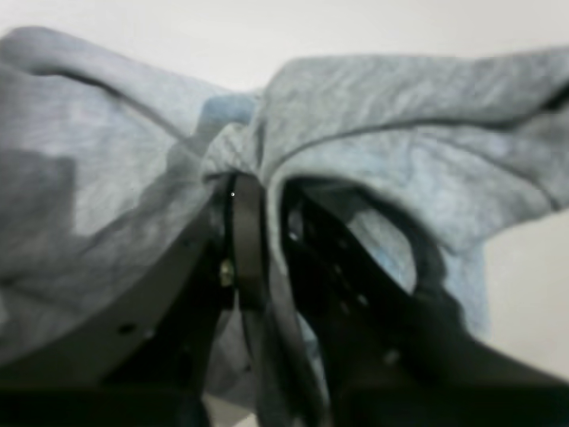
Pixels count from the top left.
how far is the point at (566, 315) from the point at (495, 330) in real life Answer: roughly 9.5cm
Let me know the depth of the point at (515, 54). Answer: roughly 21.4cm
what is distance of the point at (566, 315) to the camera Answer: roughly 30.3cm
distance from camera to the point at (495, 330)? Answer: roughly 27.1cm
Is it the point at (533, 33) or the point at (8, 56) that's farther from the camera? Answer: the point at (533, 33)
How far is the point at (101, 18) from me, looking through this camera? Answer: roughly 13.9cm
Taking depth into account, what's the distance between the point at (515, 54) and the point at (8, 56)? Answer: roughly 28.1cm
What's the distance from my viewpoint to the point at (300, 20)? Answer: roughly 16.9cm
